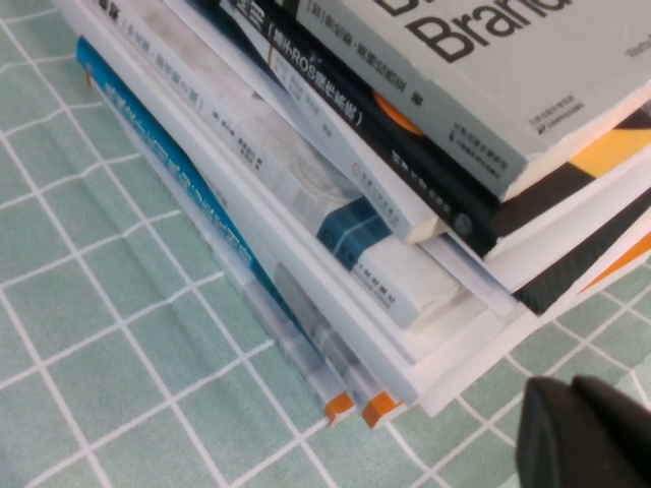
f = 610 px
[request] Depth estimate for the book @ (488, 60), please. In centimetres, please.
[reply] 19.7 cm
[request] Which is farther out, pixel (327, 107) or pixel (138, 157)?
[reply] pixel (138, 157)
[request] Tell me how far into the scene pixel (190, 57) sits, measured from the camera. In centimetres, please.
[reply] 26.2 cm
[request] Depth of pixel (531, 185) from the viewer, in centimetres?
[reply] 19.7 cm
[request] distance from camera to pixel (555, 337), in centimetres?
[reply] 33.2 cm
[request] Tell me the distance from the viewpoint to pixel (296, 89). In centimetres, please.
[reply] 23.3 cm
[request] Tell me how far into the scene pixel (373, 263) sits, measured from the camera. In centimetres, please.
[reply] 21.2 cm
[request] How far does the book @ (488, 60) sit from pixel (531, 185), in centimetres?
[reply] 4.2 cm
